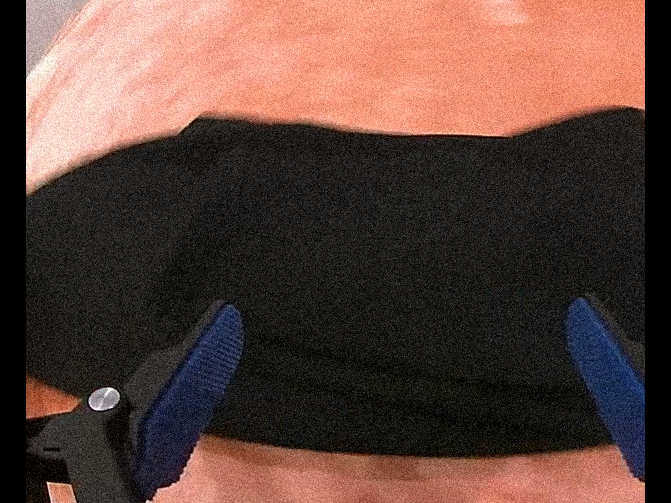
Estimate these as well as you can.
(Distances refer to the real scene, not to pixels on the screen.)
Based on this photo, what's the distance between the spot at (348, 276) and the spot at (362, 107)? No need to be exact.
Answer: Approximately 16 centimeters
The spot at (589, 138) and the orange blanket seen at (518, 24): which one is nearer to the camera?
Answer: The spot at (589, 138)
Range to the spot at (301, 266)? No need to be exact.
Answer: Approximately 27 centimeters
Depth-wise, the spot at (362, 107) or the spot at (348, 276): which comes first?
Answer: The spot at (348, 276)
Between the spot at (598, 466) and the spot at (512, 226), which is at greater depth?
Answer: The spot at (512, 226)
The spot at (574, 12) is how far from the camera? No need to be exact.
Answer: Approximately 34 centimeters
